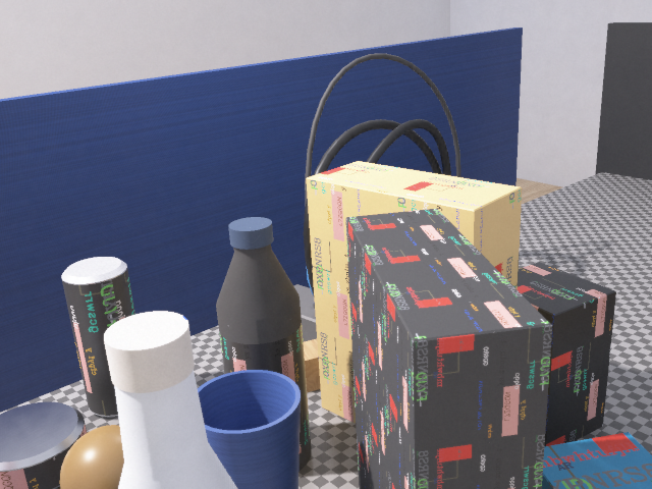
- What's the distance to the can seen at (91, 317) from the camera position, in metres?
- approx. 0.566 metres
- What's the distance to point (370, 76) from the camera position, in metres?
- approx. 1.083 metres
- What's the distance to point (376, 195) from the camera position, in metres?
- approx. 0.484 metres
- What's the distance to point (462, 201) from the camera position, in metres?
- approx. 0.450 metres
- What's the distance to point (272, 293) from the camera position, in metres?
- approx. 0.473 metres
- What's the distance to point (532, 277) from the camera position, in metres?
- approx. 0.541 metres
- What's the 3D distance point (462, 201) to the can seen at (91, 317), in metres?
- approx. 0.316 metres
